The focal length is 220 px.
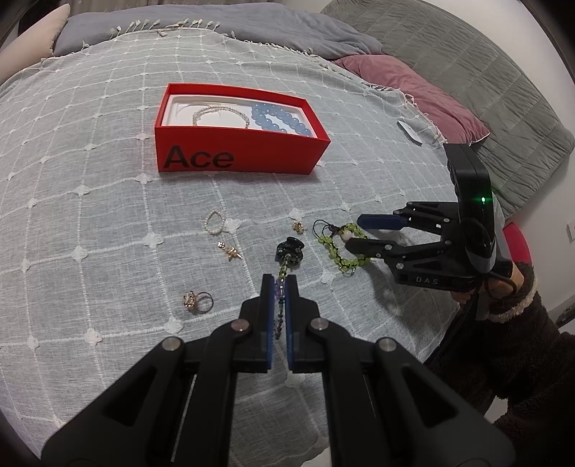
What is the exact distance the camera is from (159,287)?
0.478 feet

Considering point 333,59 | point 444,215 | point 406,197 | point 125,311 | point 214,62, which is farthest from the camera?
point 333,59

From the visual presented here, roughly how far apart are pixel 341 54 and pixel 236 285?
104.4 centimetres

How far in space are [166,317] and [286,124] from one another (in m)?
0.232

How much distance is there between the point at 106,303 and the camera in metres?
0.123

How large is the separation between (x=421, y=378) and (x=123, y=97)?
421mm

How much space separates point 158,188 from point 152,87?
22.5cm

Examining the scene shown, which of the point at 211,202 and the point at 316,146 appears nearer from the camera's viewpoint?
the point at 211,202

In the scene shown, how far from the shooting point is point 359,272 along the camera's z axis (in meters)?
0.214

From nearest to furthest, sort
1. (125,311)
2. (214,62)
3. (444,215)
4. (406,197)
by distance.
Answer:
(125,311)
(444,215)
(406,197)
(214,62)

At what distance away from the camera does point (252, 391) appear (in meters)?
0.127

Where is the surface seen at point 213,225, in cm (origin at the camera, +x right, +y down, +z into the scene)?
(-5.6, -0.1, 18.8)

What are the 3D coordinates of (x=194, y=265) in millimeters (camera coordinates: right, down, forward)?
(-66, 31, 164)

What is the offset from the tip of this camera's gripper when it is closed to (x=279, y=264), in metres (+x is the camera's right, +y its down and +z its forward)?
(0.002, -0.002, 0.060)

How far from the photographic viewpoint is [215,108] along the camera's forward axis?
0.221 m

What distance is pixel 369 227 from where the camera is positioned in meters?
0.245

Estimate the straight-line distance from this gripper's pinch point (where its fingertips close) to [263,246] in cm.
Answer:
6.8

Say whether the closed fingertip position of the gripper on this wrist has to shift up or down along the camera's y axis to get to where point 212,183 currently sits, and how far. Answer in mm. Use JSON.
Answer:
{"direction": "up", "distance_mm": 78}

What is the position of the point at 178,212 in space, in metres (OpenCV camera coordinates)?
(-0.088, -0.012, 0.183)

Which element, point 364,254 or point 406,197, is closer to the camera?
point 364,254

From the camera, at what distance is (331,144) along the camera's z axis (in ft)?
1.064

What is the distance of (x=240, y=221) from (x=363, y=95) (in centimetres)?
59.0

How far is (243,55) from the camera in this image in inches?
18.55

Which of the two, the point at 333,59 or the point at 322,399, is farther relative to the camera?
the point at 333,59

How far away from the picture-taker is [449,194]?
1.387 feet

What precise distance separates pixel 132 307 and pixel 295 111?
0.912 ft

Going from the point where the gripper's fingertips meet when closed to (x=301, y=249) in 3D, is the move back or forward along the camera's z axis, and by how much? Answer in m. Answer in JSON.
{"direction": "forward", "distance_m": 0.077}
